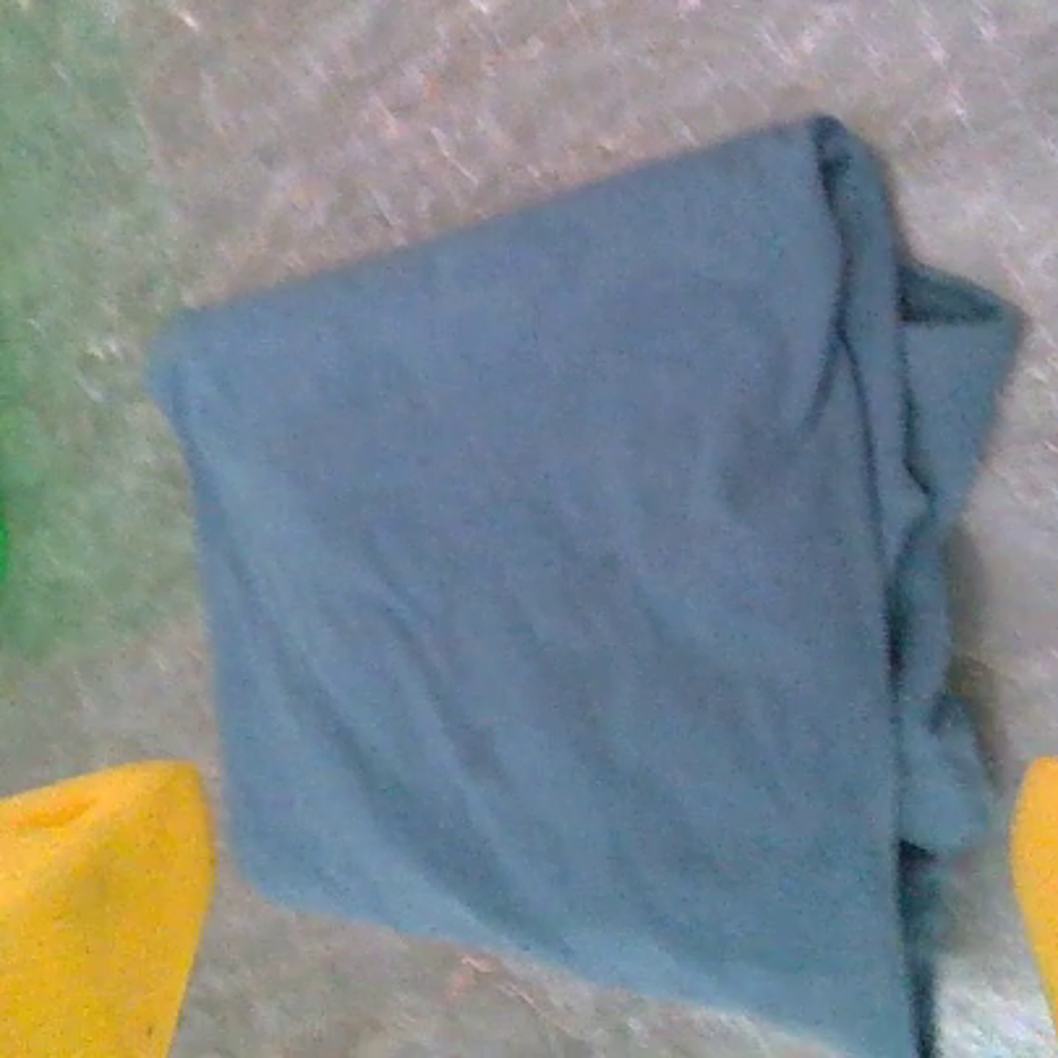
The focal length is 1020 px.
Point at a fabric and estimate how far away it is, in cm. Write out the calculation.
Location: (581, 484)
Opposite edges: (547, 956), (593, 187)
Span in the image = sqrt((593 - 547)^2 + (956 - 187)^2) = 770 px
True span: about 22.5 cm
Depth = focal length * true span / span in the image = 1020 * 22.5 / 770 = 29.8 cm
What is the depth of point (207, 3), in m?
0.39
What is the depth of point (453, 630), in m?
0.32
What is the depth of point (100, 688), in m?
0.45
